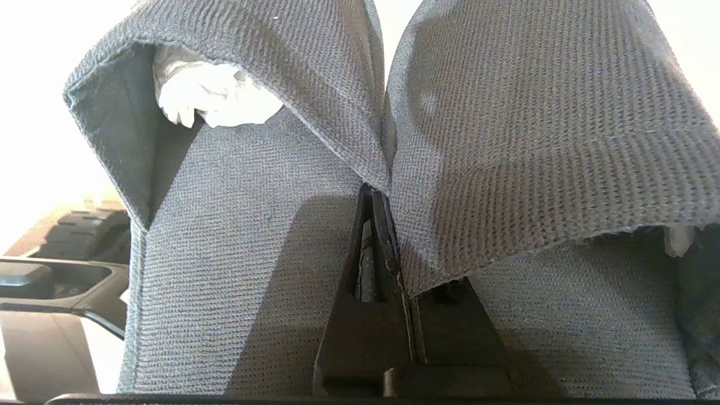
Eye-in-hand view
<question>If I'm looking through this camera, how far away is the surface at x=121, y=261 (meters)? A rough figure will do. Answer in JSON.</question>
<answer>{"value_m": 0.41}</answer>
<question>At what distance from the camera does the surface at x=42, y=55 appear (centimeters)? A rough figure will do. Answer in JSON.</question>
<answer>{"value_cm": 45}</answer>
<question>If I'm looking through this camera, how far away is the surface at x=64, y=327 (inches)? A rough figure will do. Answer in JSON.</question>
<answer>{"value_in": 11}</answer>
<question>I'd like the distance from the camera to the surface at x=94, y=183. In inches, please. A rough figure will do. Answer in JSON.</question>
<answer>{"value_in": 20}</answer>
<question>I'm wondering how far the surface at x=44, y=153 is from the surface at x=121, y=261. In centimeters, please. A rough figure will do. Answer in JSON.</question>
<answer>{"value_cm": 21}</answer>
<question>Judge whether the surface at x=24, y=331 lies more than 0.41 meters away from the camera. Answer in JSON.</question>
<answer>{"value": false}</answer>
